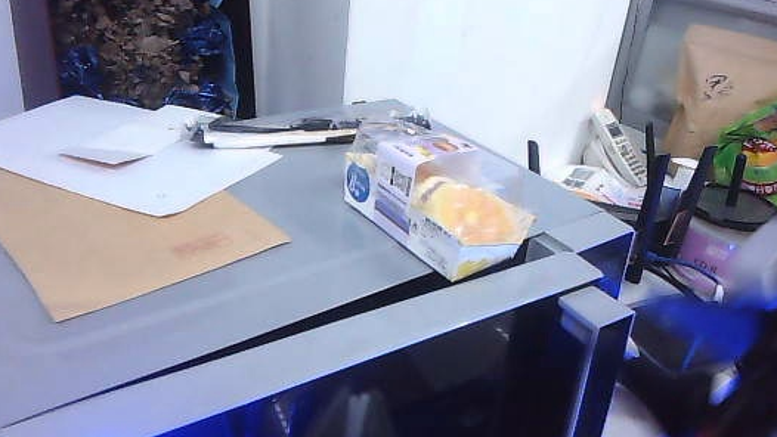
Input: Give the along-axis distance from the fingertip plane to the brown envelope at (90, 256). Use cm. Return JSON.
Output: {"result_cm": 24.5}
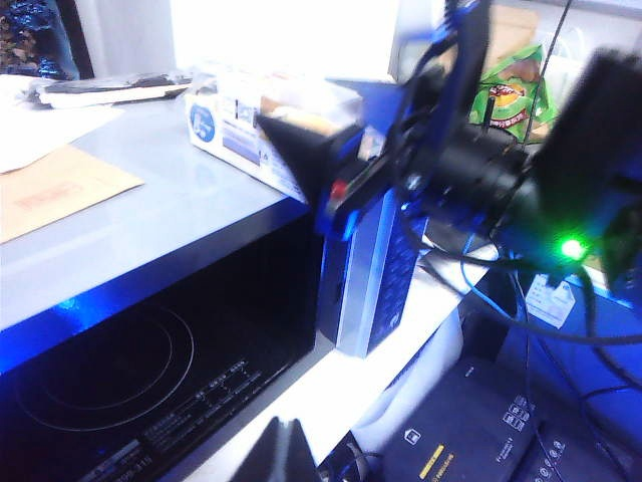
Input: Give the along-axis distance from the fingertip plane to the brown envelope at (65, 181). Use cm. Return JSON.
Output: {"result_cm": 21.0}
